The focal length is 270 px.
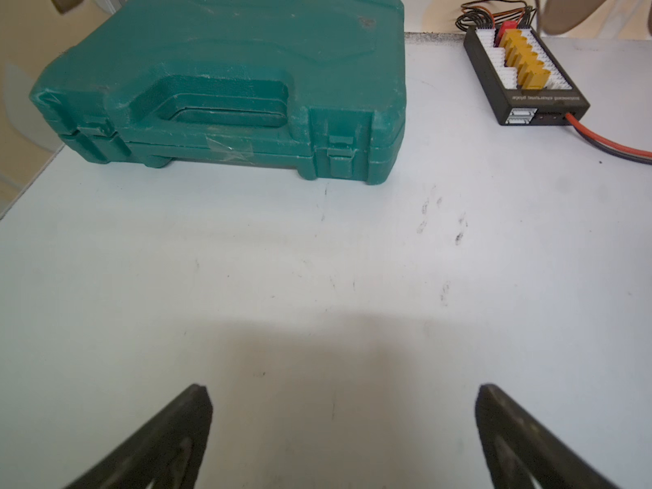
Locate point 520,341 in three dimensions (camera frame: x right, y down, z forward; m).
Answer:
(0.103, 0.048, 0.138)

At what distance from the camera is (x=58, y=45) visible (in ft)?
0.825

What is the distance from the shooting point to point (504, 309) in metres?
0.147

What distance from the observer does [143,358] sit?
0.483 feet

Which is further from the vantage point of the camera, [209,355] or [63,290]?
[63,290]

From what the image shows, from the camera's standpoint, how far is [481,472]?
113 mm

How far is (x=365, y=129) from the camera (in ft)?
0.538

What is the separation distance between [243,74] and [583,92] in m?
0.303

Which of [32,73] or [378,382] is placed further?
[32,73]

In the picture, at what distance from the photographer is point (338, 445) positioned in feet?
0.401

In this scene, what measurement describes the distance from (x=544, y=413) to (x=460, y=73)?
27.7 centimetres

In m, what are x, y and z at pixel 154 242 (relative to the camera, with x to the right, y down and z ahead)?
(-0.110, -0.001, 0.184)

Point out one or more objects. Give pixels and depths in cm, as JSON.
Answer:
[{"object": "black connector board", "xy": [525, 72], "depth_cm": 22.4}, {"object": "green plastic case", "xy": [223, 89], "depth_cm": 19.6}]

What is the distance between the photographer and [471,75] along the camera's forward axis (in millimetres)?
262

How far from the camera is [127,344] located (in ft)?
0.497

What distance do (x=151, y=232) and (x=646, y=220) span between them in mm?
330

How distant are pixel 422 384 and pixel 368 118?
0.138 metres

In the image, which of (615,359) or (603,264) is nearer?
(615,359)
